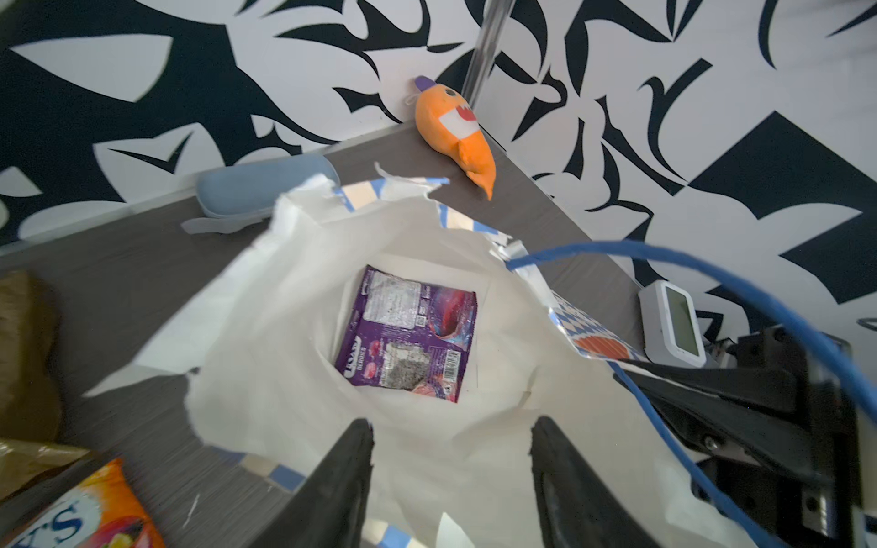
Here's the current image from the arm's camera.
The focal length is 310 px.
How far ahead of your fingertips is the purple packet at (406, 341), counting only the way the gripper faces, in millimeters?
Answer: 217 millimeters.
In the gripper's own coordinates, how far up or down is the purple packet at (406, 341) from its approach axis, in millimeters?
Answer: Down: 147 millimeters.
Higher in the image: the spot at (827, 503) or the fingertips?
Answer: The fingertips.
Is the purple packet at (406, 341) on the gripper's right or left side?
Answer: Left.
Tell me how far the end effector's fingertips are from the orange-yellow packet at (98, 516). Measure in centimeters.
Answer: 34.5 centimeters.
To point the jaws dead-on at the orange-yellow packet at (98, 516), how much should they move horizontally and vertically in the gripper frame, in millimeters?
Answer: Left: 278 millimeters, down: 191 millimeters.
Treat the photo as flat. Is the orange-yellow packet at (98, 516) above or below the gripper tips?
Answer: Below.
